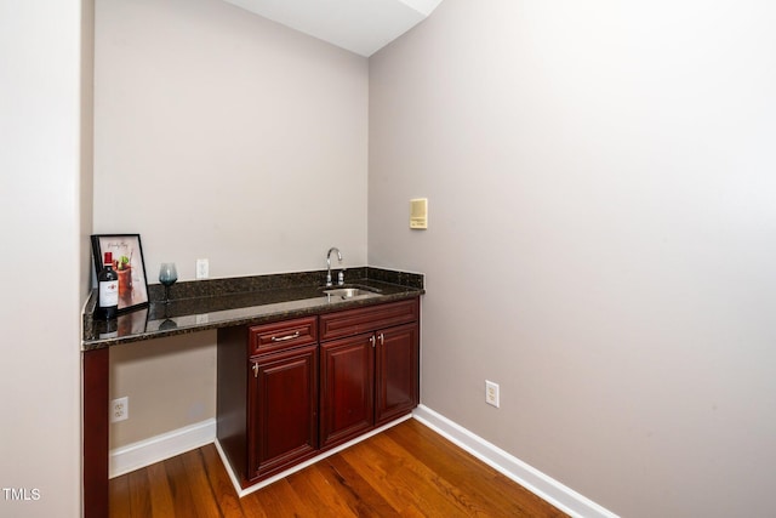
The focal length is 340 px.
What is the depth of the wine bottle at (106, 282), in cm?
145.1
